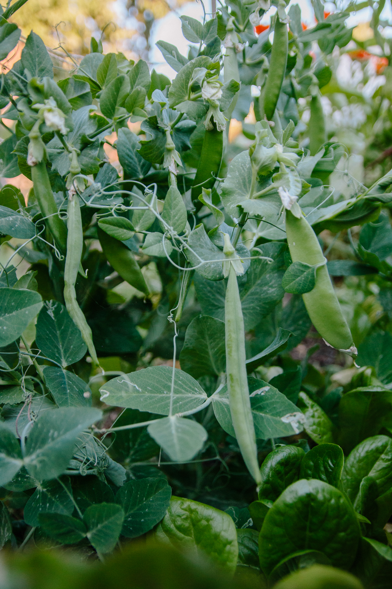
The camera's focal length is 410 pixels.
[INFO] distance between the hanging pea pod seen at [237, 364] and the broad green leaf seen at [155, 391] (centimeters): 3.9
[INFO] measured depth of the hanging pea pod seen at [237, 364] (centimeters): 16.3
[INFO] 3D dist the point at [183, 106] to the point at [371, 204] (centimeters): 10.3
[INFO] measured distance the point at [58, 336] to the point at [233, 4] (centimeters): 19.5
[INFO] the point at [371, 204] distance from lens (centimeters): 20.4
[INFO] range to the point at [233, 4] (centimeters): 21.9
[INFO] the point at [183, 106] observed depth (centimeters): 19.5
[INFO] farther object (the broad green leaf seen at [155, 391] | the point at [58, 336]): point at [58, 336]
